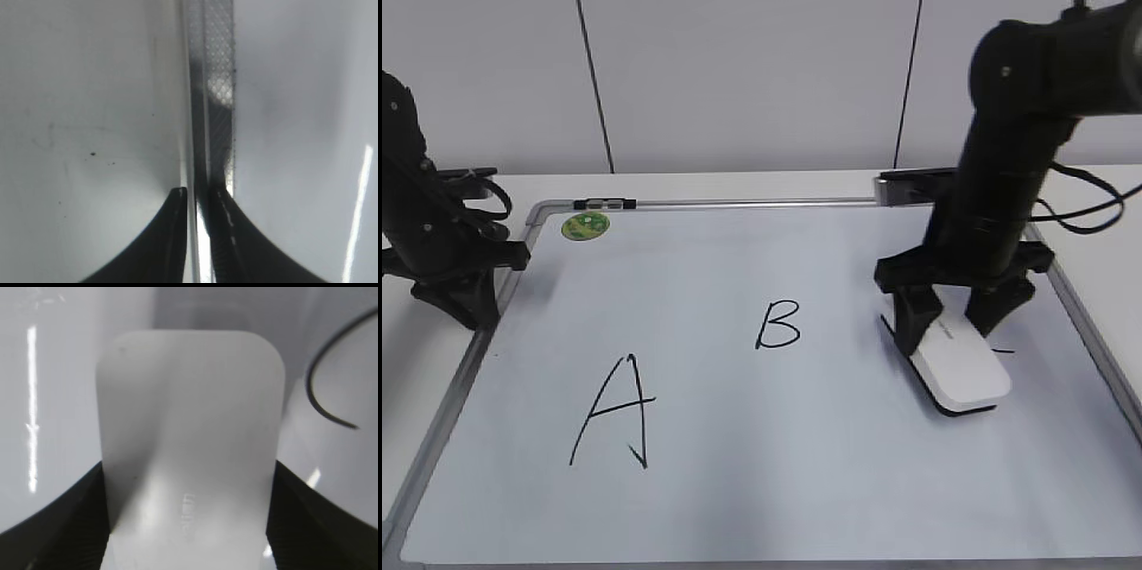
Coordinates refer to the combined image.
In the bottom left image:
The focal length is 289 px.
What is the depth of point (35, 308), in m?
0.17
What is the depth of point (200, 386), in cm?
9.2
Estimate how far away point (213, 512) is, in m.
0.10
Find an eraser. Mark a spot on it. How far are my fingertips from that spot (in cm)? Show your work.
Where the fingertips would meet: pixel (187, 478), depth ≈ 12.1 cm
Eraser: pixel (189, 423), depth ≈ 9.5 cm
Forward = object depth - fingertip depth = 9.5 - 12.1 = -2.6 cm
Right of the fingertips ≈ 0.1 cm
Down from the fingertips ≈ -2.4 cm
Straight-line distance = sqrt(forward^2 + right^2 + down^2) = sqrt((-2.6)^2 + 0.1^2 + (-2.4)^2) = 3.5 cm
